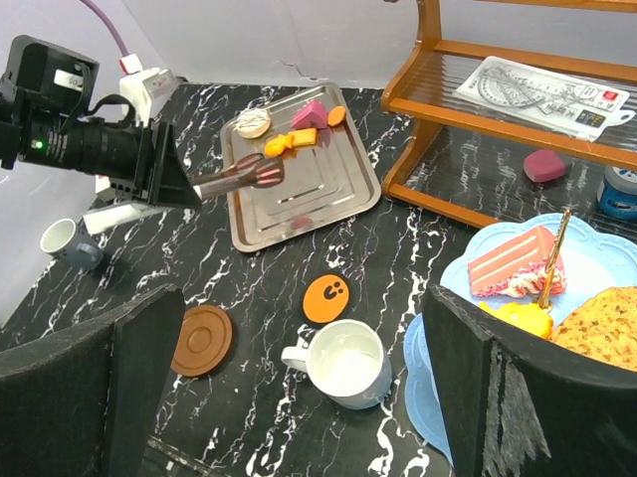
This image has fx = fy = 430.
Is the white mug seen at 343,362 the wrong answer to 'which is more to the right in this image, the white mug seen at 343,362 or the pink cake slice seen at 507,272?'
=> Yes
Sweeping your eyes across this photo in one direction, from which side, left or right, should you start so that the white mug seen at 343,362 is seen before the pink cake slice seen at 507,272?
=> Left
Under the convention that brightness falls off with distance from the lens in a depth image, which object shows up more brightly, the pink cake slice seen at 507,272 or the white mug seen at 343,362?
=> The pink cake slice
